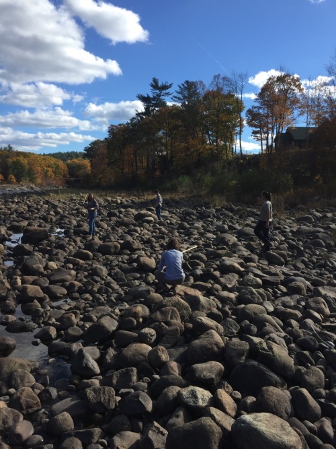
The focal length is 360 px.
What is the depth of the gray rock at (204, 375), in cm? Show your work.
Edge pixels: (188, 374), (223, 374)
True size ≈ 40.4 cm
Apparent size = 223 − 188 = 35 px
Depth = focal length × true size ÷ apparent size = 360 × 40.4 ÷ 35 = 415.5 cm
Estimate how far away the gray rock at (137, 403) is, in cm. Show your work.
Edge pixels: (118, 403), (152, 403)
True size ≈ 36.3 cm
Apparent size = 152 − 118 = 34 px
Depth = focal length × true size ÷ apparent size = 360 × 36.3 ÷ 34 = 384.4 cm
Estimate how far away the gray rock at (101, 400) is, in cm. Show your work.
Edge pixels: (83, 399), (116, 399)
True size ≈ 36.2 cm
Apparent size = 116 − 83 = 33 px
Depth = focal length × true size ÷ apparent size = 360 × 36.2 ÷ 33 = 394.9 cm
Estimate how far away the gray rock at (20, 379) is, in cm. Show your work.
Edge pixels: (8, 381), (35, 381)
True size ≈ 34.0 cm
Apparent size = 35 − 8 = 27 px
Depth = focal length × true size ÷ apparent size = 360 × 34.0 ÷ 27 = 453.3 cm
